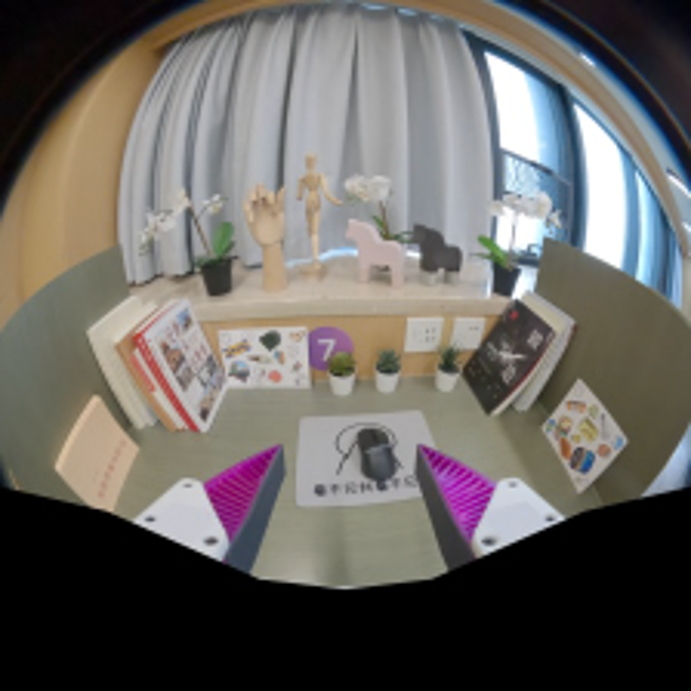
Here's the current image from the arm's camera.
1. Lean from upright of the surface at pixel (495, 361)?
26°.
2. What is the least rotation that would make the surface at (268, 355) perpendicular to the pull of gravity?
81°.
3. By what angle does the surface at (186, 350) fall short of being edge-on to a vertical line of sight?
13°.
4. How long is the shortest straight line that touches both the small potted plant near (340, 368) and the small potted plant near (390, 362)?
52 millimetres.
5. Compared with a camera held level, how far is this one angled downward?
31°.
